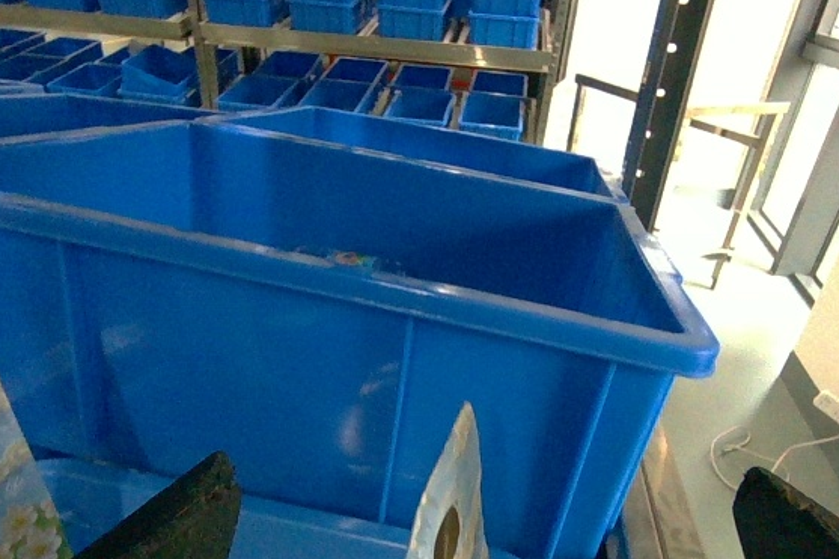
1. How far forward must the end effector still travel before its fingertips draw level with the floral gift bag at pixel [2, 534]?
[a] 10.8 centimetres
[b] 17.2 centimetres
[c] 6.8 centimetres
a
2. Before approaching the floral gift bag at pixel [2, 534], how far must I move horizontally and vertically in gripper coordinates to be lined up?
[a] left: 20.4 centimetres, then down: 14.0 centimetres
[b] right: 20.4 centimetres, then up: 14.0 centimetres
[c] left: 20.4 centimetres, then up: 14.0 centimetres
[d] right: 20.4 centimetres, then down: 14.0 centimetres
a
